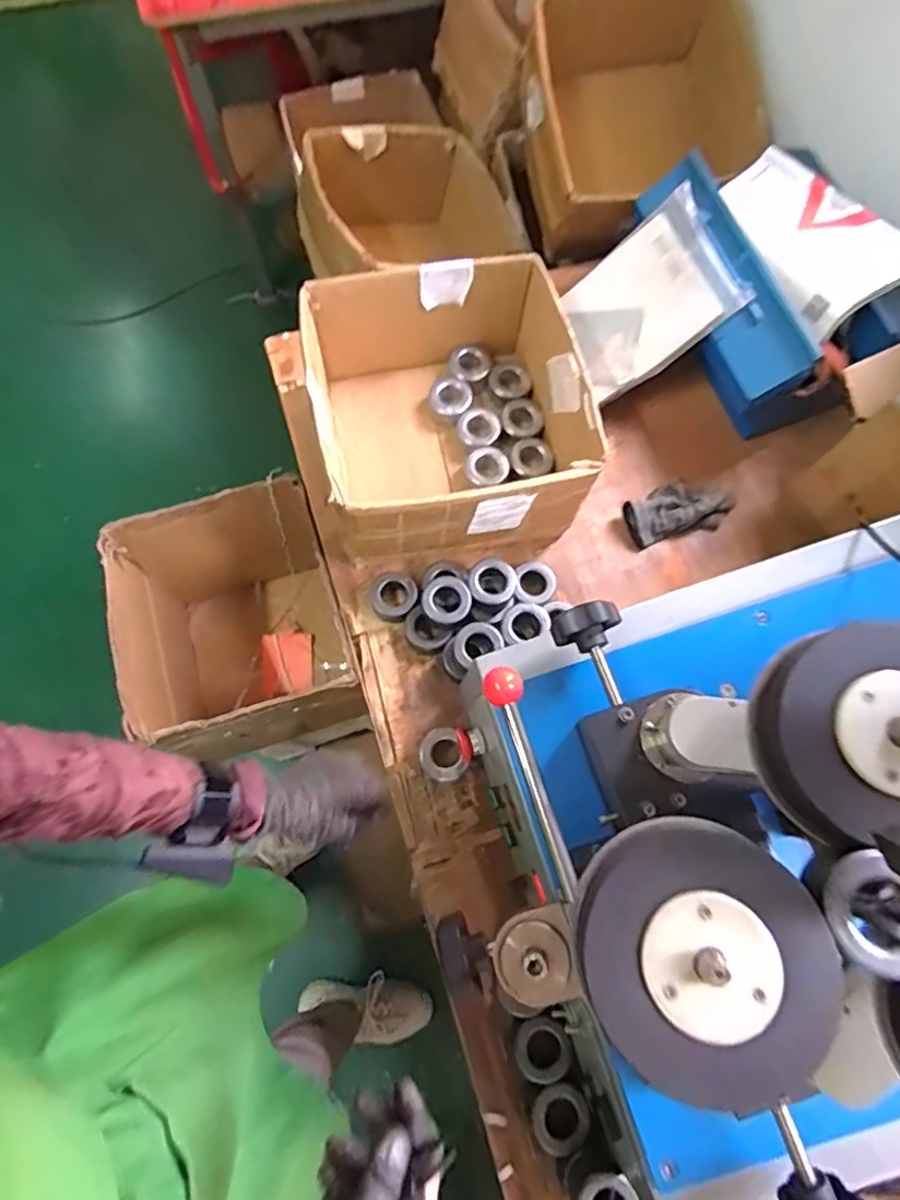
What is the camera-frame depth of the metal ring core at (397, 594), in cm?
80.2
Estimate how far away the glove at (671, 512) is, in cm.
85.9
